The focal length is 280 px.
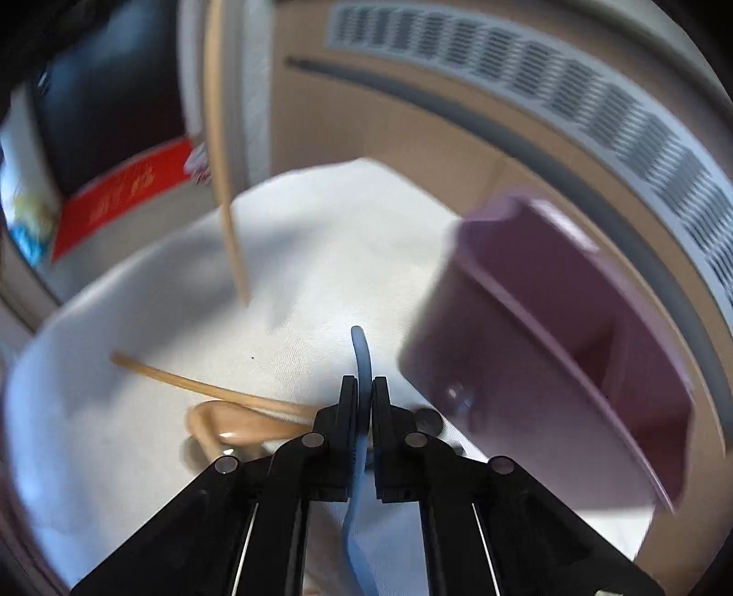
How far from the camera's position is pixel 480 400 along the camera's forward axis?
0.408ft

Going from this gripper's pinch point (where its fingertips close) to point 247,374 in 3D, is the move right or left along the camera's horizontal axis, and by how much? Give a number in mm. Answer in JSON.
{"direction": "left", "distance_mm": 74}

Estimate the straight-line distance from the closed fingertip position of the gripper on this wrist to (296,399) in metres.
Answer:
0.053

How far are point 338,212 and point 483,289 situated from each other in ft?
0.652

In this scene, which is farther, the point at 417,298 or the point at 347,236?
the point at 347,236

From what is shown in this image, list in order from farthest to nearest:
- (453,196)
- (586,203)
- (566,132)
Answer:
(453,196), (586,203), (566,132)

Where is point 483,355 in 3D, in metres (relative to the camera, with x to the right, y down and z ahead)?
(0.048, 0.018, 0.106)

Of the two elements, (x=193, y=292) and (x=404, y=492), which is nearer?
(x=404, y=492)

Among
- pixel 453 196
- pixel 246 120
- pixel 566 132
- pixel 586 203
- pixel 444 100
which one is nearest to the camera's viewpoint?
pixel 566 132

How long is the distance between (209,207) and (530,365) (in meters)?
1.258

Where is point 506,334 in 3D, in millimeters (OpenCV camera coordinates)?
(50, 8, 90)

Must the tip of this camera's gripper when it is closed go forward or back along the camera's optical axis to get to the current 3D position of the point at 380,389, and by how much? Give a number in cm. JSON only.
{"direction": "back", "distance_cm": 1.9}

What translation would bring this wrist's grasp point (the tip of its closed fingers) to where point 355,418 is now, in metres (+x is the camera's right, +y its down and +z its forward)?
(-0.005, 0.002, -0.033)

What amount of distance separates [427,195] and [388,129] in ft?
0.327

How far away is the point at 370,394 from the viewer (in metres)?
0.112

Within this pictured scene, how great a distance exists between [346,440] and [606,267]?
0.149m

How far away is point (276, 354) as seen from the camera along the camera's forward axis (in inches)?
6.79

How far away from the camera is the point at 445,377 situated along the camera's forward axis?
0.138 m

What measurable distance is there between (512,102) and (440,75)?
0.081 metres

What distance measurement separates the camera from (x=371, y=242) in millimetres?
237

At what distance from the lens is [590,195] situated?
0.540ft

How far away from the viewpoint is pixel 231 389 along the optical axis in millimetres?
155

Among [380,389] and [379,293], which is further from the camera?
[379,293]

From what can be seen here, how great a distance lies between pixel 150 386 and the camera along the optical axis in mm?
144

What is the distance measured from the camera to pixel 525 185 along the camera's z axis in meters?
0.210

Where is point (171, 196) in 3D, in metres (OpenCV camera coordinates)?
(-0.940, -0.555, 1.045)

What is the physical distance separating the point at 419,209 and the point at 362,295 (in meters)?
0.131
